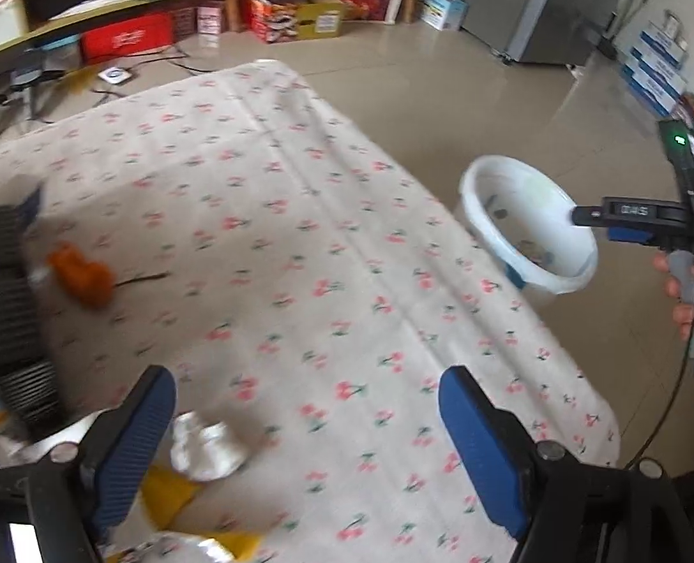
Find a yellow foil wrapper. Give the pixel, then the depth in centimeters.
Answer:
[165,498], 17.8 centimeters

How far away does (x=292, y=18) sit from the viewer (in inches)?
39.74

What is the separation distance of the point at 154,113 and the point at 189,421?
0.991 feet

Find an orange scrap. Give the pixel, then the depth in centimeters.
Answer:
(80, 280), 21.9 centimeters

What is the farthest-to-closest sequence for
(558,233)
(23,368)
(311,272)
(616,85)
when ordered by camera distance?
(616,85), (558,233), (311,272), (23,368)

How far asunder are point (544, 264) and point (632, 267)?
0.694 meters

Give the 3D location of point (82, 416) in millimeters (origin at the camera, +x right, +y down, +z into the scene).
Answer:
(-161, 86, 192)

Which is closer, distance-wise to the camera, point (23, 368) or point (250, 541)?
point (23, 368)

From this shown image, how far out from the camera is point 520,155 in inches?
40.00

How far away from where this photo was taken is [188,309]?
24.7 cm

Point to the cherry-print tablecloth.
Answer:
(290, 251)

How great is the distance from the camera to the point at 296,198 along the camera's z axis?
314 mm

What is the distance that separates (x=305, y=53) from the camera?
1053 mm

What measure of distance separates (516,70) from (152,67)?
141.6 cm

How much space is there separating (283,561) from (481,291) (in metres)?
0.249

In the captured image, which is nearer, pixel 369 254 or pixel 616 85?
pixel 369 254

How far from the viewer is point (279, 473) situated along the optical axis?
0.683 feet

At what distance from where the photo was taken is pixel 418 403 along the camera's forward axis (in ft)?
0.816

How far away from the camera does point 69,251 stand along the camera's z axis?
0.228 meters

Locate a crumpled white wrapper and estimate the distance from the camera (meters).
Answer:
(207, 446), 0.193 meters

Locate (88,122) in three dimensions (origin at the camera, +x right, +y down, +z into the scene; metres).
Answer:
(-0.257, -0.162, 0.310)
